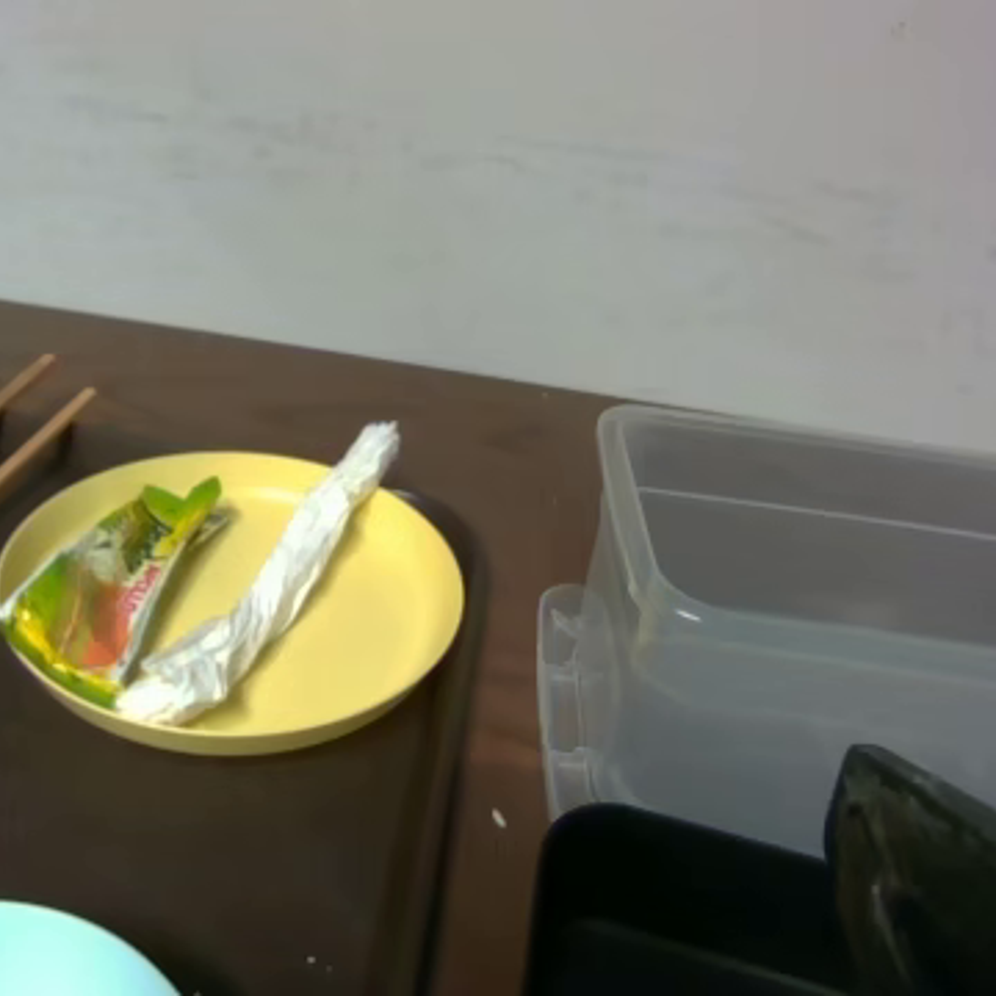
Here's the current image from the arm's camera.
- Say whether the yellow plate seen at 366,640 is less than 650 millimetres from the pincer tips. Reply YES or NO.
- YES.
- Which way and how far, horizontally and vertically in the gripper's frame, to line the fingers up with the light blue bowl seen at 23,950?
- Left by 0.076 metres, then down by 0.099 metres.
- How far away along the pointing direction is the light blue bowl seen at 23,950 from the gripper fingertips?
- 0.063 metres.
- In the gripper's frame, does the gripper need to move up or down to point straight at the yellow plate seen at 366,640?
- Down.
